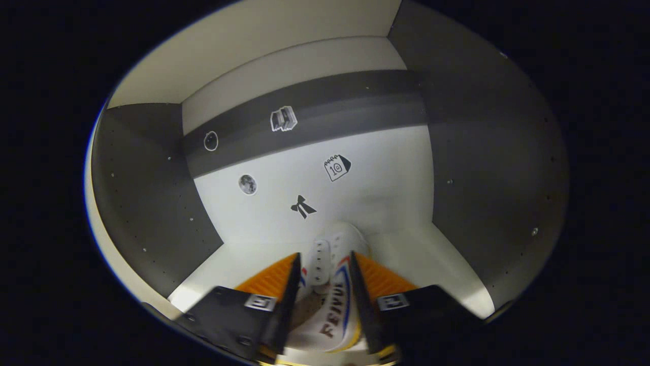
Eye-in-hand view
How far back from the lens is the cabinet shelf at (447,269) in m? It's roughly 0.139 m from the lens.
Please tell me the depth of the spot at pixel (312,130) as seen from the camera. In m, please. Maybe 0.232 m.
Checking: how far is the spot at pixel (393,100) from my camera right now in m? Roughly 0.202 m from the viewpoint.
